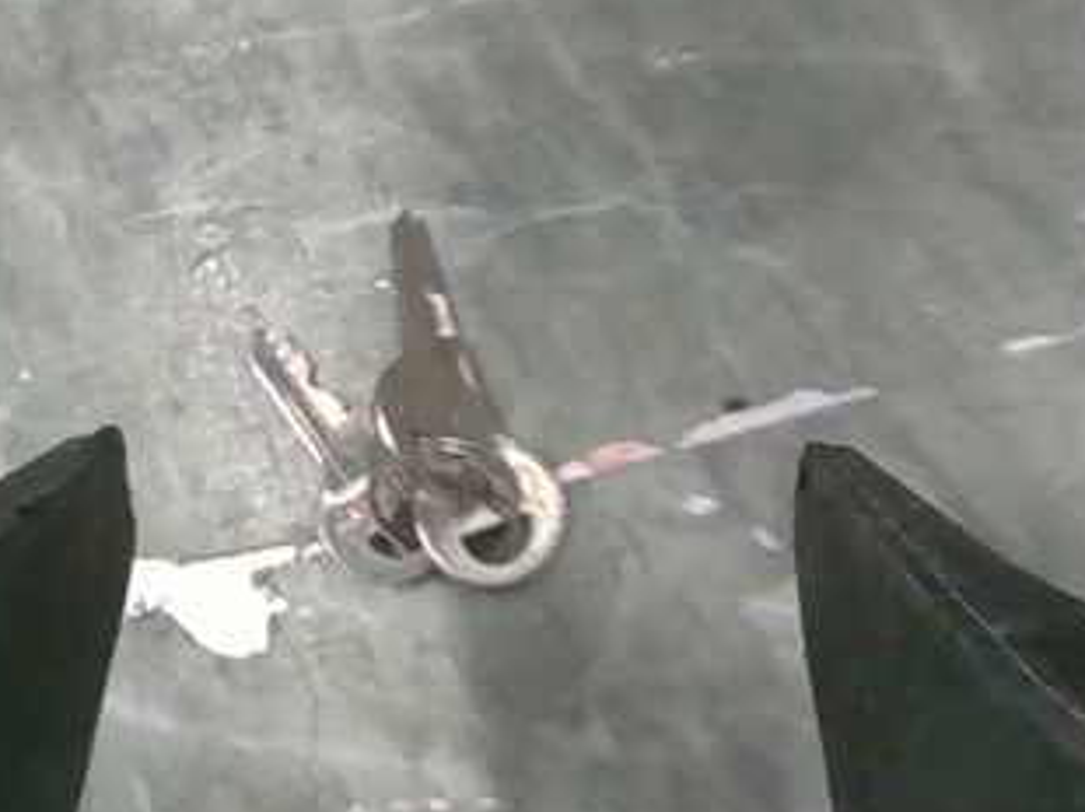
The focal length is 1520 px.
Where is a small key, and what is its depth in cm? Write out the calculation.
Position in the image: (369, 547)
Opposite edges: (283, 332), (386, 581)
Size in pixels = √((386 − 283)² + (581 − 332)²) = 269 px
True size ≈ 3.7 cm
Distance from the camera = focal length × true size / size in pixels = 1520 × 3.7 / 269 = 20.9 cm
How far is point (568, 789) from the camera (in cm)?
18.8
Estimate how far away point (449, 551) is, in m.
0.196
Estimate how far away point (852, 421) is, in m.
0.189
